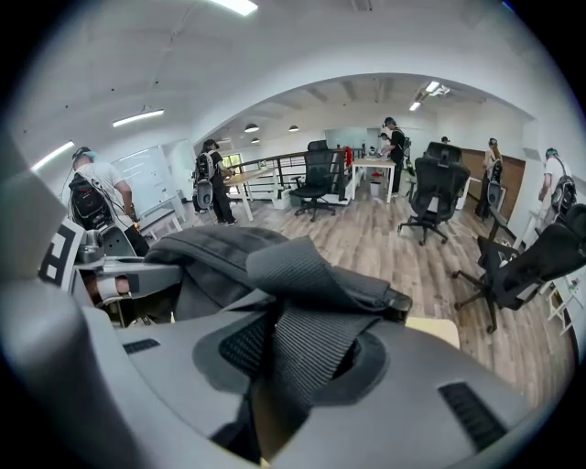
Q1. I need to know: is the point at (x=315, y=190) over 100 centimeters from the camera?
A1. Yes

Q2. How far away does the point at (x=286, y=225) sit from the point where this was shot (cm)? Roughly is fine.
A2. 209

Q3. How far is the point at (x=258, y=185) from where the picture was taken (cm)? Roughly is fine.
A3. 326

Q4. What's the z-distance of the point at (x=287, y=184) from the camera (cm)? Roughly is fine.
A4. 278

